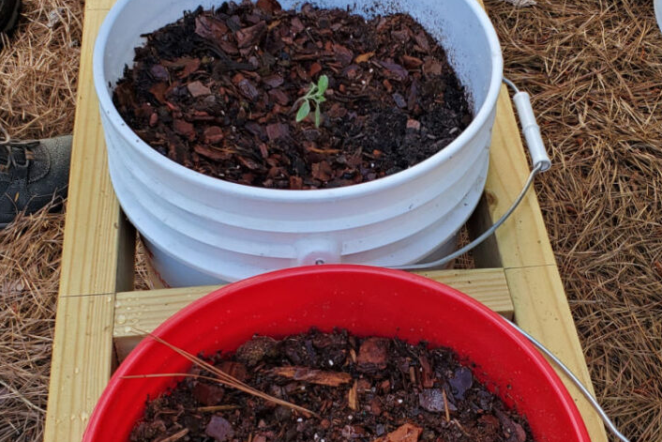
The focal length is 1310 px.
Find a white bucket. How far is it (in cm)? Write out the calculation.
Position in the image: (317, 217)
Opposite edges: (117, 194), (491, 31)
Apparent size = √((491 - 117)² + (194 - 31)²) = 408 px
Physical size ≈ 30.9 cm
Depth = focal length × physical size / apparent size = 1310 × 30.9 / 408 = 99.2 cm
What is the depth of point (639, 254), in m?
1.40
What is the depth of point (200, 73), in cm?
109.6
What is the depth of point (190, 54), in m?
1.11
